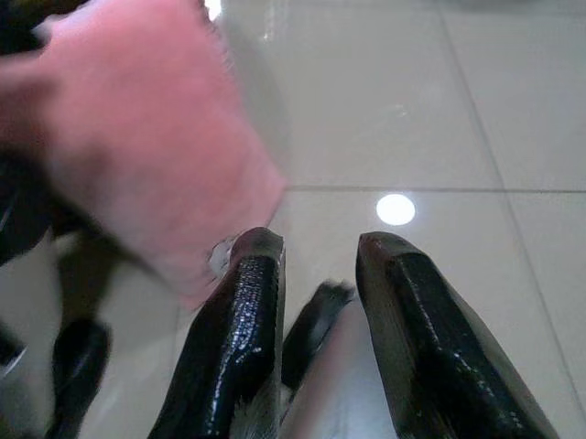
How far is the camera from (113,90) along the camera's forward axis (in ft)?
0.95

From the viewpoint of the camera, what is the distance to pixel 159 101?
31.6 centimetres

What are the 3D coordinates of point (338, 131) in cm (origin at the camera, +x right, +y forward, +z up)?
(8.3, 68.0, 15.3)

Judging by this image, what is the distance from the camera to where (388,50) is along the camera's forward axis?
80.0 cm

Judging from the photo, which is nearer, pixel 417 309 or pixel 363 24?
pixel 417 309

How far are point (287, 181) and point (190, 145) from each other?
277mm

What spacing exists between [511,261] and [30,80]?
0.66 m

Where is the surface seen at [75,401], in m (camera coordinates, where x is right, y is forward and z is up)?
(-0.287, 0.492, -0.246)

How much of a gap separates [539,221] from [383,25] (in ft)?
1.73

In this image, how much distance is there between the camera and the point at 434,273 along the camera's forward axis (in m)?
0.07

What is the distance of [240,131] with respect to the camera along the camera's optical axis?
1.352 ft

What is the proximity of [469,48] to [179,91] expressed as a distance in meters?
0.75

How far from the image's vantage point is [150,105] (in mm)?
312

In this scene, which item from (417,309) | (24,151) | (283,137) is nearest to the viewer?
(417,309)

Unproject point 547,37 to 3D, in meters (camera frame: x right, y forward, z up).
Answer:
(0.584, 0.859, 0.408)

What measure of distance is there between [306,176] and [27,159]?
0.41 m

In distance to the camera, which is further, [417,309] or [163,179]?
[163,179]

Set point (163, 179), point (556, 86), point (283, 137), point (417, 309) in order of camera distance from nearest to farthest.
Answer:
1. point (417, 309)
2. point (163, 179)
3. point (283, 137)
4. point (556, 86)

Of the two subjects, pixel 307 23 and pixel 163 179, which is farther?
pixel 307 23

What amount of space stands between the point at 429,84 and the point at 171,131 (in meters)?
0.62

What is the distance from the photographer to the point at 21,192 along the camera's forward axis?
11.29 inches

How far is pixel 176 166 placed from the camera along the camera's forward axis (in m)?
0.35

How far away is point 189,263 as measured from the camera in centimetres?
43.5
